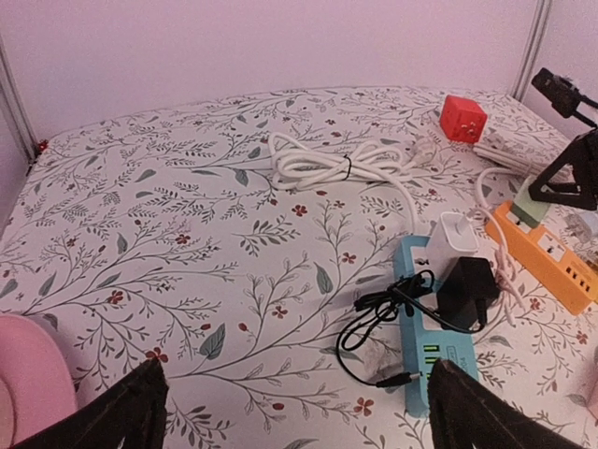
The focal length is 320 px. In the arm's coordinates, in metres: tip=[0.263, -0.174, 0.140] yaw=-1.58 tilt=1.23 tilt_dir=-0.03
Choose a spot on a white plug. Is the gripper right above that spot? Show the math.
White plug: at (450, 238)
Where the gripper would land: (286, 432)
Gap right in the image ≈ 0.122 m
Gap up in the image ≈ 0.120 m
Image right, in the arm's axes = (cos(yaw), sin(yaw)) = (cos(-1.58), sin(-1.58)) = (-0.009, -1.000)
Image up, in the arm's axes = (-sin(yaw), cos(yaw)) = (1.000, -0.009)
Move = gap right · image right + gap up · image up = 0.122 · (-0.009, -1.000) + 0.120 · (1.000, -0.009) = (0.119, -0.123) m
Goal = tip + move = (0.263, -0.174) + (0.119, -0.123) = (0.382, -0.297) m
Distance to move = √(0.119² + (-0.123)²) = 0.171 m
Lined up (within 0.02 m)? 0.171 ≥ 0.02, so no
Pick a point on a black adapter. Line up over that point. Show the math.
Black adapter: at (467, 291)
Where the gripper would land: (286, 432)
Gap right in the image ≈ 0.116 m
Gap up in the image ≈ 0.070 m
Image right, in the arm's axes = (cos(yaw), sin(yaw)) = (cos(-1.58), sin(-1.58)) = (-0.009, -1.000)
Image up, in the arm's axes = (-sin(yaw), cos(yaw)) = (1.000, -0.009)
Move = gap right · image right + gap up · image up = 0.116 · (-0.009, -1.000) + 0.070 · (1.000, -0.009) = (0.069, -0.117) m
Goal = tip + move = (0.263, -0.174) + (0.069, -0.117) = (0.332, -0.291) m
Distance to move = √(0.069² + (-0.117)²) = 0.136 m
Lined up before the move (within 0.02 m)? 0.136 ≥ 0.02, so no
